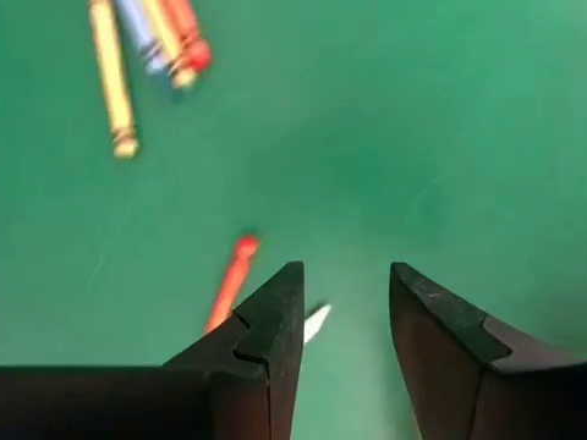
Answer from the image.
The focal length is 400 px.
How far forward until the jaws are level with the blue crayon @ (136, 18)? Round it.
9 centimetres from the fingertips.

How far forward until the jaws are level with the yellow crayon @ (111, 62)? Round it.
9 centimetres from the fingertips.

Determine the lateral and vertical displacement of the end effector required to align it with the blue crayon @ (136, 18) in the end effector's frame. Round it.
To center the blue crayon @ (136, 18) on the tool axis, the gripper moves 9 centimetres left and 8 centimetres up.

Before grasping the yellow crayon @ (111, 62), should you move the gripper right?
No.

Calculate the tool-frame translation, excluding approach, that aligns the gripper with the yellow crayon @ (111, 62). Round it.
Move the gripper 10 centimetres left and 6 centimetres up.

